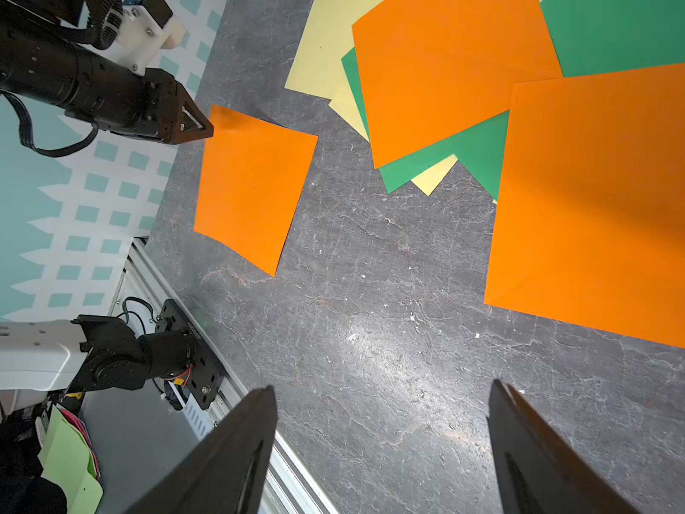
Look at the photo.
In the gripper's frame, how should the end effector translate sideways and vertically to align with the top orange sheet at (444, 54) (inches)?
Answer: Move 2.7 inches right and 4.9 inches up.
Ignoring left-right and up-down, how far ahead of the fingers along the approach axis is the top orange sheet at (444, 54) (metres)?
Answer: The top orange sheet at (444, 54): 0.299 metres.
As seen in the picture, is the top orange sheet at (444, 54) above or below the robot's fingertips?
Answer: The top orange sheet at (444, 54) appears above the robot's fingertips in the picture.
